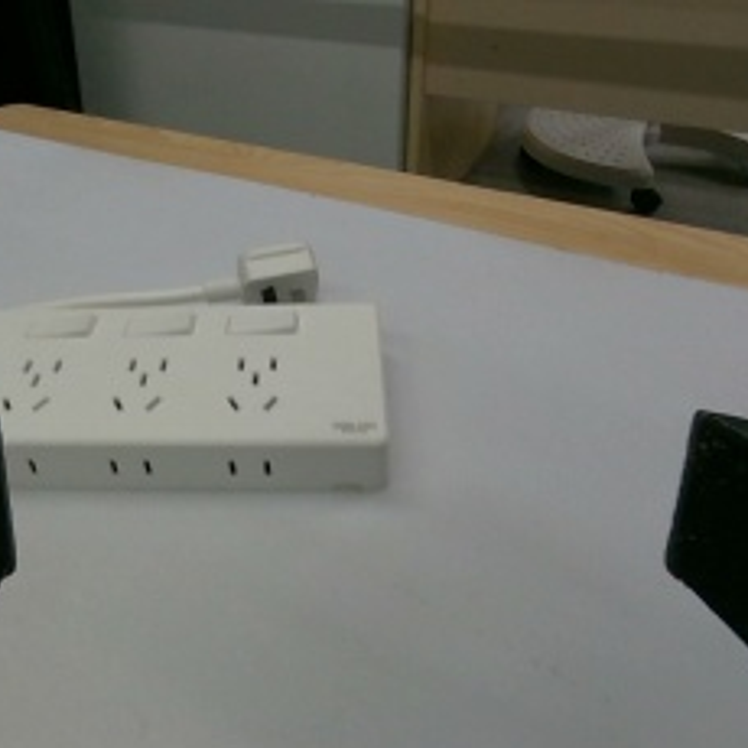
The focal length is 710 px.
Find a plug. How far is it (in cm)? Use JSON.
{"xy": [278, 271], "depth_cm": 31.9}
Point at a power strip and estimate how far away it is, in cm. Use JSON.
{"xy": [173, 398], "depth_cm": 26.5}
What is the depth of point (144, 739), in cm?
19.3
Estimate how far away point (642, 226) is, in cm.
43.2
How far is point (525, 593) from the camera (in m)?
0.220
